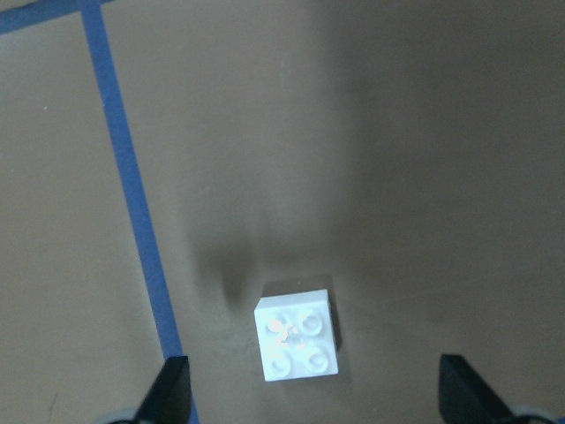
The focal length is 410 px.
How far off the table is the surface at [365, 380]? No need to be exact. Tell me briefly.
Relative to the table, the height of the surface at [365, 380] is 0 mm.
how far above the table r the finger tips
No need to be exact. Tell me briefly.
The tool tip's height over the table is 33 mm.
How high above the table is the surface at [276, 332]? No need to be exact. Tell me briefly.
Measured up from the table, the surface at [276, 332] is at 18 mm.
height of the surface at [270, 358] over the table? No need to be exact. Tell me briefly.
Measured up from the table, the surface at [270, 358] is at 19 mm.
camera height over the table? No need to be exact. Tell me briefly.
The camera is 188 mm above the table.
